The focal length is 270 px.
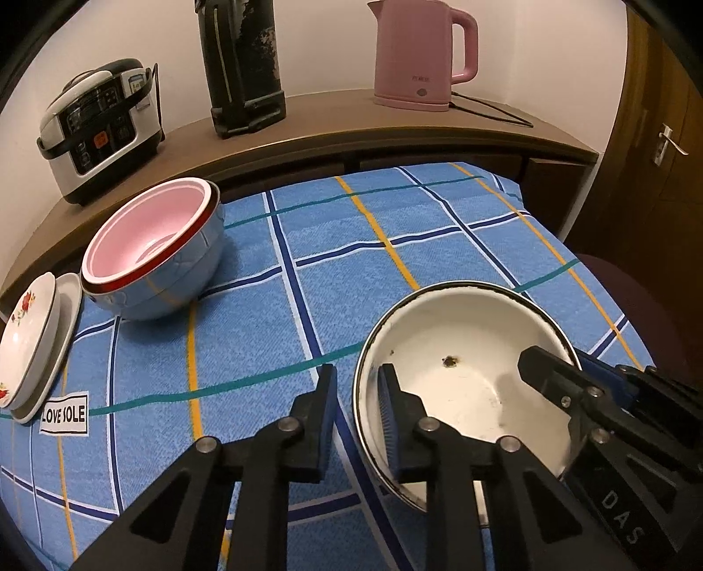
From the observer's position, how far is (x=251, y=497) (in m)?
0.045

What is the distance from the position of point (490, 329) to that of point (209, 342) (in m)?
0.166

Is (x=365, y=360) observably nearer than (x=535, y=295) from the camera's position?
Yes

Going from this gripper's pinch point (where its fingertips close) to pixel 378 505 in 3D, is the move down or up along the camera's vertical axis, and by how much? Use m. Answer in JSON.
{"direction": "down", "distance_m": 0.061}

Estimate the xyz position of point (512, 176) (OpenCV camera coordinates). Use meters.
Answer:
(0.294, -0.233, 0.397)

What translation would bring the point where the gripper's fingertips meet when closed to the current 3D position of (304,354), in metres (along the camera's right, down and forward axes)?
(-0.028, -0.005, 0.021)

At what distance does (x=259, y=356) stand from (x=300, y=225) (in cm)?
12.1

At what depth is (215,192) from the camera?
158 mm

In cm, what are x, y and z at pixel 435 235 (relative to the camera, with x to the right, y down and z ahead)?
(6.8, -5.6, 21.4)

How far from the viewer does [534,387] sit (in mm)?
101

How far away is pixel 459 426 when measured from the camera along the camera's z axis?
12.3 cm

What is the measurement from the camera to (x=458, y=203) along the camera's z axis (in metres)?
0.244

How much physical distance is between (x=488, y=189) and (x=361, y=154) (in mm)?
160

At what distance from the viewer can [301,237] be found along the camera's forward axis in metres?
0.209

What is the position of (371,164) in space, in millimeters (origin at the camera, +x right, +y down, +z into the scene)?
(23, -176, 312)

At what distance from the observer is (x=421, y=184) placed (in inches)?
10.50

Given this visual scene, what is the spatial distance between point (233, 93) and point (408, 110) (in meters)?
0.269

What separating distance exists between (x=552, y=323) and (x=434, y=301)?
61 millimetres

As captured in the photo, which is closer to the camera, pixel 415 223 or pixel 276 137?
pixel 415 223

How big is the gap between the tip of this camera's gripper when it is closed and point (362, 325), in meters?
0.038

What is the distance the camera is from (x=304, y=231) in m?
0.213

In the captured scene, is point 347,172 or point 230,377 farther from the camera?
point 347,172

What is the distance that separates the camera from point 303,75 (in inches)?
18.22

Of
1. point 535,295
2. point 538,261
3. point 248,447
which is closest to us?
point 248,447

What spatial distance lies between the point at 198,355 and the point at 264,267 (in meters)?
0.080

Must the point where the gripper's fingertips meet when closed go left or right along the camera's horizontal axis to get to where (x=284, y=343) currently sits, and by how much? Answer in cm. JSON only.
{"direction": "left", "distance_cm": 4.1}

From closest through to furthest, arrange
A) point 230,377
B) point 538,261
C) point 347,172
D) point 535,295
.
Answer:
point 230,377 → point 535,295 → point 538,261 → point 347,172
